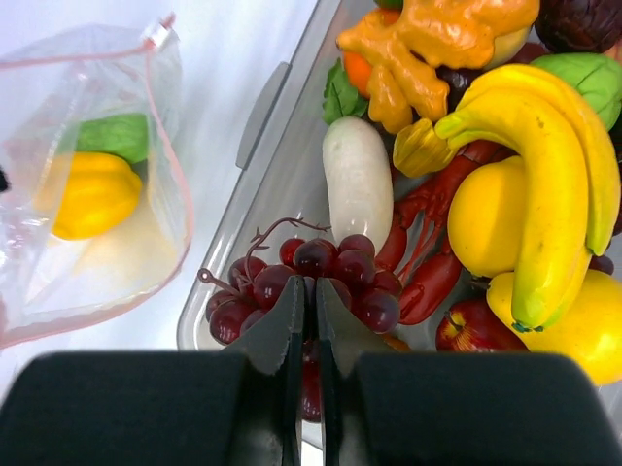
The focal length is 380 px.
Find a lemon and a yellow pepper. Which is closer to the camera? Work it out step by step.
Lemon: at (487, 211), depth ≈ 26.2 cm
Yellow pepper: at (102, 189), depth ≈ 33.9 cm
Compare the depths: 26.2 < 33.9
Closer: lemon
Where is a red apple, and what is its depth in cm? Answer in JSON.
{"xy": [469, 329], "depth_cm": 28.5}
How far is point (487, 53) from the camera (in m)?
0.264
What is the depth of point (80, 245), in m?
0.412
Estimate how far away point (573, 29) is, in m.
0.266
